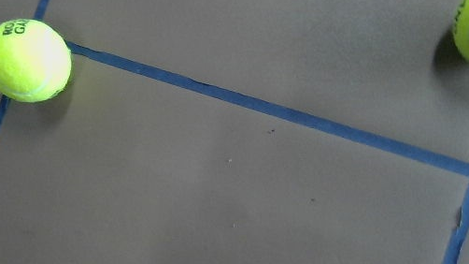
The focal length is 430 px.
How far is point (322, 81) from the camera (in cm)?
35.5
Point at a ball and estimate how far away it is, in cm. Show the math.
Pixel: (26, 58)
Edge pixels: (26, 19), (26, 101)
Span in pixels = 101 - 19 = 82 px
True span ~ 6.5 cm
Distance from the camera = focal length * true span / span in pixels = 430 * 6.5 / 82 = 34.1 cm
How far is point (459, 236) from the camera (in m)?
0.326
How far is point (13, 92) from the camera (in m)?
0.351
